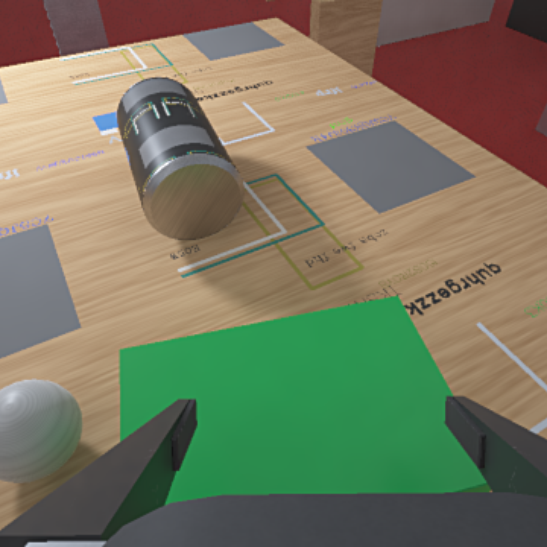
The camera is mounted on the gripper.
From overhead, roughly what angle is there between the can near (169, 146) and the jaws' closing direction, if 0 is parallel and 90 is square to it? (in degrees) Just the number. 68
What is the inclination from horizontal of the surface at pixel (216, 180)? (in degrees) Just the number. 90
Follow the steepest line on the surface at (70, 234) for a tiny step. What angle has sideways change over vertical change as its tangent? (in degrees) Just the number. 90
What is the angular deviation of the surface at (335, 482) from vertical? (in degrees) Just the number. 90
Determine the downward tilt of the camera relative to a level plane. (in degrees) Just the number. 46
